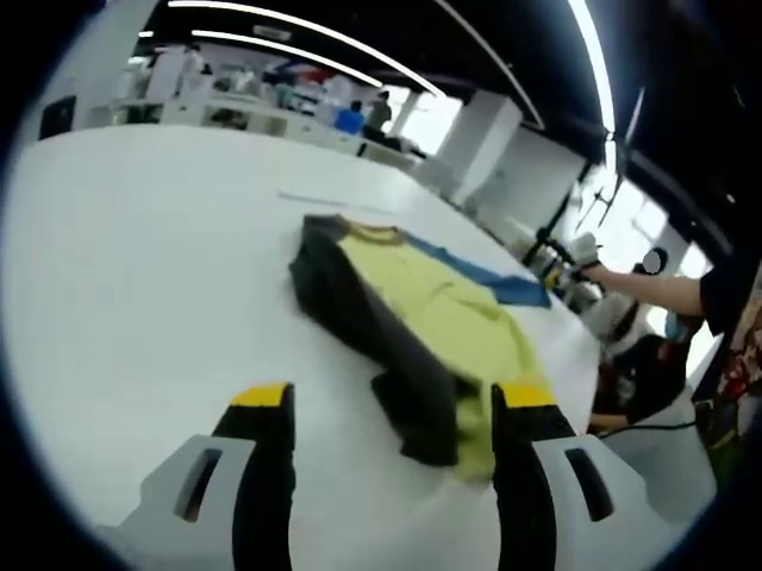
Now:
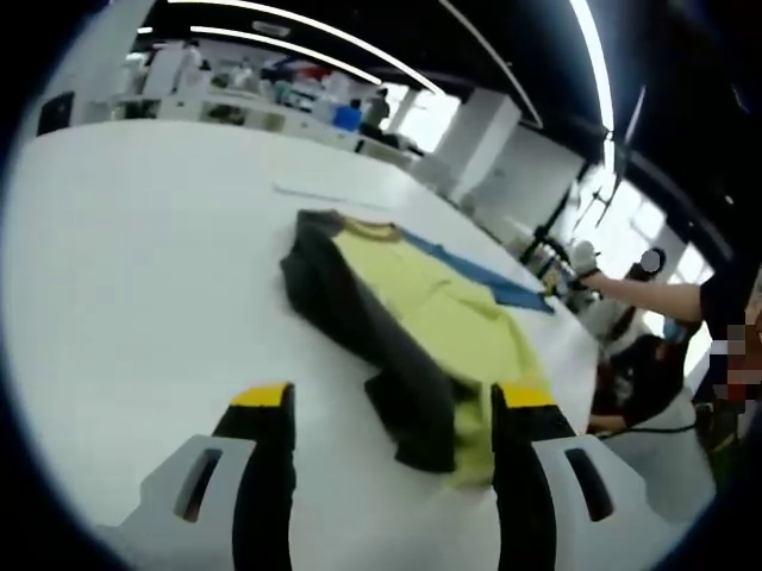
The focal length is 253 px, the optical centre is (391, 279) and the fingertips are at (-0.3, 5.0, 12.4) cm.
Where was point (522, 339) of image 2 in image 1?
[522, 339]
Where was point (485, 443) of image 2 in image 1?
[485, 440]
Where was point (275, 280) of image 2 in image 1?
[284, 283]
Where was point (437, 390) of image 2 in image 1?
[441, 389]
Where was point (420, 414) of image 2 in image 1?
[426, 413]
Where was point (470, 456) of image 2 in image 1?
[472, 449]
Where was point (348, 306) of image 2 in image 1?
[355, 309]
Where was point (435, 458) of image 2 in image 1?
[438, 452]
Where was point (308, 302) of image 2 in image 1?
[316, 305]
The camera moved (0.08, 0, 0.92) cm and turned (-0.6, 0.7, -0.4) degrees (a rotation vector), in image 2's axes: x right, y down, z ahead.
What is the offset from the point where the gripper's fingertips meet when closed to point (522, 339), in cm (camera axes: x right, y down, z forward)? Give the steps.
Match in image 1: (522, 339)
Lens distortion: too large to triangulate
Depth ≈ 29.3 cm
Right of the camera ≈ 17.2 cm
Down from the camera ≈ 7.9 cm
From the fingertips = (right, down, depth) − fingertips = (17.2, 7.9, 29.3) − (-0.3, 5.0, 12.4) = (17.5, 2.9, 16.9) cm
Between the fingers? no
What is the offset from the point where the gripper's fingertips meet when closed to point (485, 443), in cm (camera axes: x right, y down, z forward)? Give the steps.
Match in image 1: (485, 440)
Lens distortion: too large to triangulate
Depth ≈ 15.2 cm
Right of the camera ≈ 7.1 cm
Down from the camera ≈ 12.4 cm
From the fingertips = (right, down, depth) − fingertips = (7.1, 12.4, 15.2) − (-0.3, 5.0, 12.4) = (7.4, 7.4, 2.8) cm
Between the fingers? no
